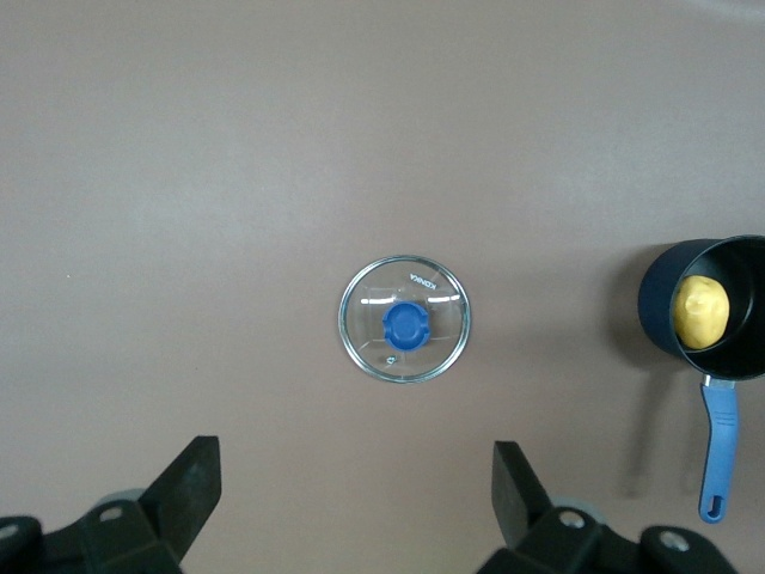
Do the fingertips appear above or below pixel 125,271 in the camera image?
below
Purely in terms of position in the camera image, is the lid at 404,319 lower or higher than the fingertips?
higher
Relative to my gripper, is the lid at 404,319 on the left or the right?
right
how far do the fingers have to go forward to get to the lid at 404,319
0.40 meters
